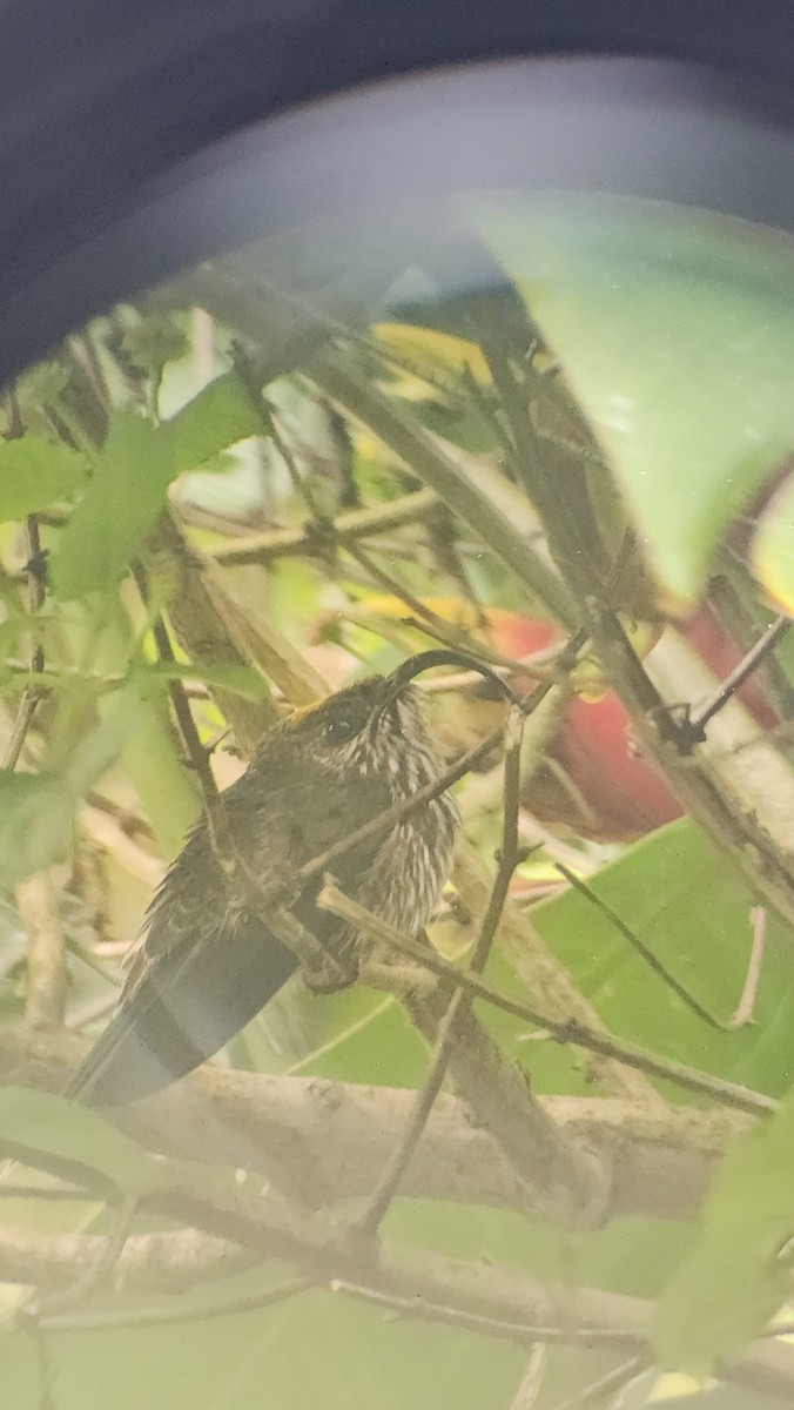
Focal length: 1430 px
The camera sees the thin twig at <457, 999> at a depth of 289 mm.
The physical length of the thin twig at <457, 999> comes to roughly 110 mm.
From the image, the width of the bird at <274, 840> is estimated at 41 mm.
The red bract at <606, 746> lies at a distance from the thin twig at <457, 999> of about 59 mm.
The width across the red bract at <606, 746> works out to 52 mm.
In the real world, the longest dimension of the bird at <274, 840> is about 117 mm.
